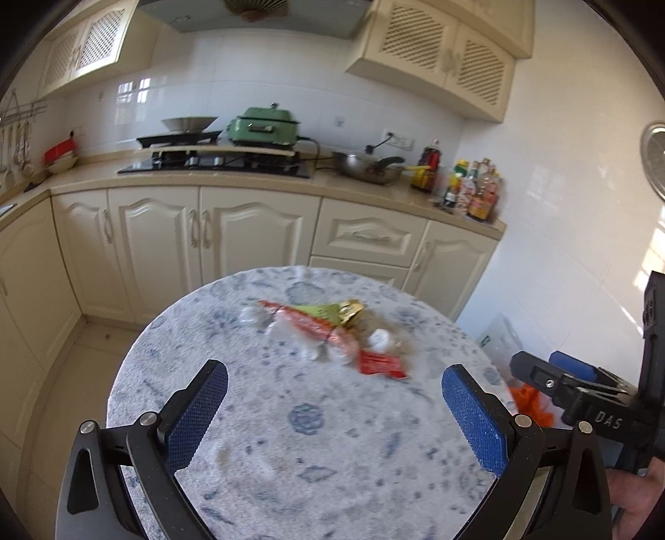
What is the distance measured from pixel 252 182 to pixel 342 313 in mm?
578

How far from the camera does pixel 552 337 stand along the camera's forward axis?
68.0 centimetres

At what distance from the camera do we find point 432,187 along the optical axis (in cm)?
118.9

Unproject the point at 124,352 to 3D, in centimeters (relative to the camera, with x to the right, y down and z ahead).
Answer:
(-97.5, 28.8, 88.9)

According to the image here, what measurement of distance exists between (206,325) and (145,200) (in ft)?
2.283

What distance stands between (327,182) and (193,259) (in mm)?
565

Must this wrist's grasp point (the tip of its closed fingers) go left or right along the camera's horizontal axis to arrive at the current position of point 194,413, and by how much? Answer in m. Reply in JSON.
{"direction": "left", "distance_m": 0.048}

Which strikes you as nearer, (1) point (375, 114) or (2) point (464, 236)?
(2) point (464, 236)

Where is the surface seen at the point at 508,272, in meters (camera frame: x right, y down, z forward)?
(0.746, -0.078, 0.921)

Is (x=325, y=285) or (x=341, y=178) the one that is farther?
(x=341, y=178)

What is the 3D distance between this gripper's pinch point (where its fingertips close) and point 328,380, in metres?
0.197

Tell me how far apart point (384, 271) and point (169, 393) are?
0.916 meters

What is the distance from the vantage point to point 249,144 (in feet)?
2.528

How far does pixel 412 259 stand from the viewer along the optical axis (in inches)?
40.43

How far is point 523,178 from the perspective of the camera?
0.811 meters

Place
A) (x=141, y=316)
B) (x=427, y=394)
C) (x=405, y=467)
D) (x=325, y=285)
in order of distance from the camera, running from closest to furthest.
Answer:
(x=405, y=467), (x=427, y=394), (x=325, y=285), (x=141, y=316)

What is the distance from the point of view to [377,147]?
1.218 m

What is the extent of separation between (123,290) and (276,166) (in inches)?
33.90

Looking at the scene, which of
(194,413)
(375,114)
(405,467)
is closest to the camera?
(194,413)

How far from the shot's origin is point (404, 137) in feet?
3.946

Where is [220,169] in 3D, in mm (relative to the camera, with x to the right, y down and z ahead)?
(-386, -415, 761)

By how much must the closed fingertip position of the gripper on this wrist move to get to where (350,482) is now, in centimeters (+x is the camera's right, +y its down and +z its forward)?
(1.7, 15.7, 7.7)

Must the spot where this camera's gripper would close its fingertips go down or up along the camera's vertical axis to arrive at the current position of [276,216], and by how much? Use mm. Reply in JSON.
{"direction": "up", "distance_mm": 282}

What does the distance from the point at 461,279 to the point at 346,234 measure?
0.627 meters

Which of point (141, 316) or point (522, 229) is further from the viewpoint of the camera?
point (141, 316)

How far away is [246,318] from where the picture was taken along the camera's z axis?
36.7 cm

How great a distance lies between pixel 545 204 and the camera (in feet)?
2.349
